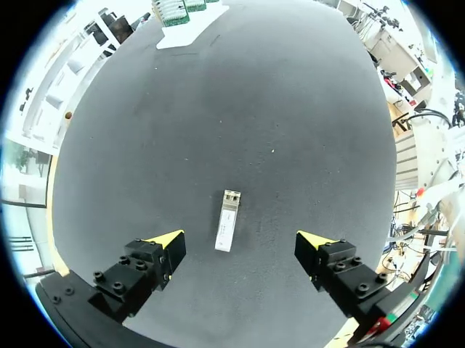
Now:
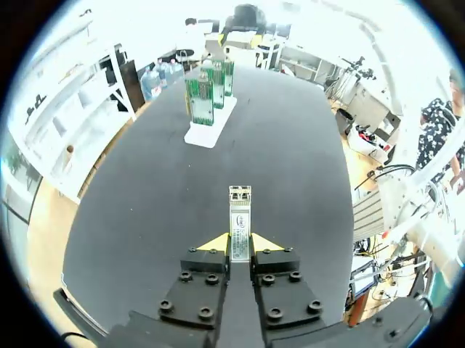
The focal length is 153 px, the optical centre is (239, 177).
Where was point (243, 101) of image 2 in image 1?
[236, 7]
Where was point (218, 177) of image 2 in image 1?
[189, 70]
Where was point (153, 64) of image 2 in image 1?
[148, 14]
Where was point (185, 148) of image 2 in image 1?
[156, 53]
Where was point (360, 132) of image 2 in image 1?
[386, 77]
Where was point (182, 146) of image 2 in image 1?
[153, 53]
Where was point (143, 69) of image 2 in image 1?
[137, 21]
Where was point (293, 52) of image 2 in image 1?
out of view
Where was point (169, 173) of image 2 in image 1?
[133, 83]
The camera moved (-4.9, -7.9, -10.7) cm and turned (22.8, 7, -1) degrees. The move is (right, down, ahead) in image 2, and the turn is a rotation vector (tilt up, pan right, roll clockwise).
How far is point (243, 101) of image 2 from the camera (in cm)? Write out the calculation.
In image 1: (236, 7)
Lens distortion: too large to triangulate
Estimated depth: about 47.2 cm
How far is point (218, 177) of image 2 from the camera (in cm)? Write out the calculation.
In image 1: (189, 70)
Lens distortion: too large to triangulate
Estimated depth: about 31.5 cm
